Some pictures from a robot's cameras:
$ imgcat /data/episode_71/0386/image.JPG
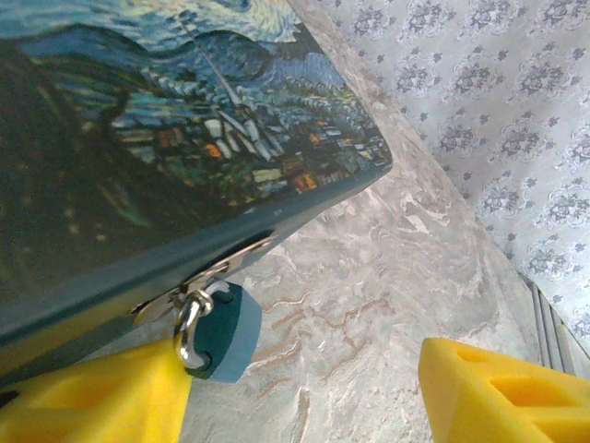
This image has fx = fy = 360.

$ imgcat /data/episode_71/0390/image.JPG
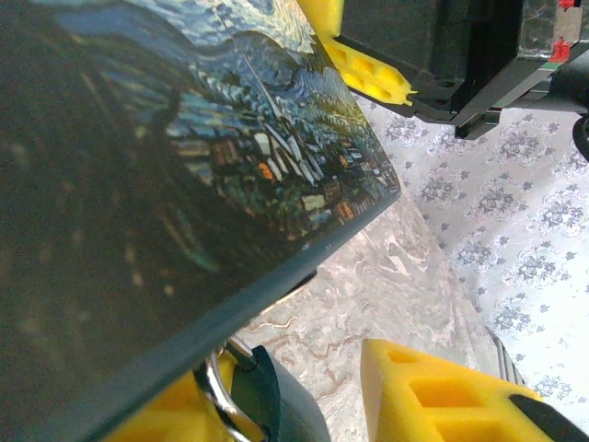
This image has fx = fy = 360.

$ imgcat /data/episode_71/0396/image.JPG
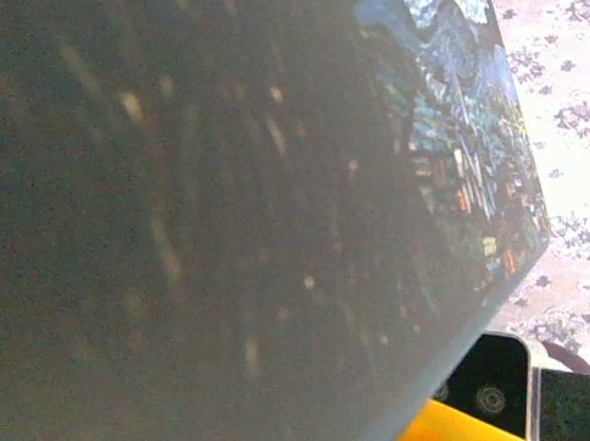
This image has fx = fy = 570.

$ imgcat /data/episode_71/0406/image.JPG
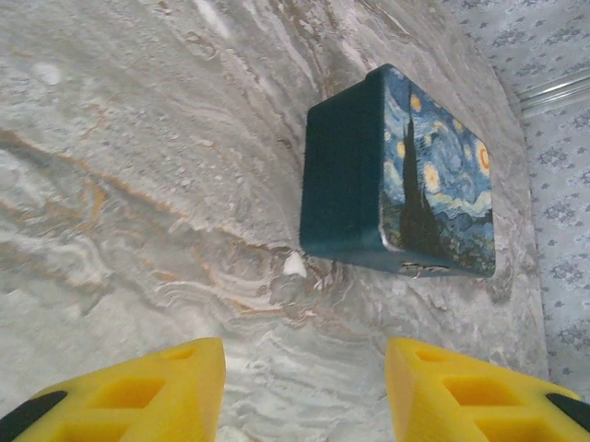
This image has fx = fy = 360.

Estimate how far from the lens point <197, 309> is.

approx. 207 mm

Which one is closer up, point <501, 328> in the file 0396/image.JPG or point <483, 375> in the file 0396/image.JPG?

point <483, 375> in the file 0396/image.JPG

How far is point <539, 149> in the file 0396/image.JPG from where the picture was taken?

approx. 617 mm

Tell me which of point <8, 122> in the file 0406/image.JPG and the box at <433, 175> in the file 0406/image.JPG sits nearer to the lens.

point <8, 122> in the file 0406/image.JPG

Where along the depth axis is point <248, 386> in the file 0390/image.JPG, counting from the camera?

approx. 85 mm

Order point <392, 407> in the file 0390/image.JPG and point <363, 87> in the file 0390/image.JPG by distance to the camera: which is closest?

point <392, 407> in the file 0390/image.JPG

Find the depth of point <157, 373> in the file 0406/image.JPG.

approx. 71 mm

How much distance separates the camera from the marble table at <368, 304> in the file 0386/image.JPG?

approx. 207 mm

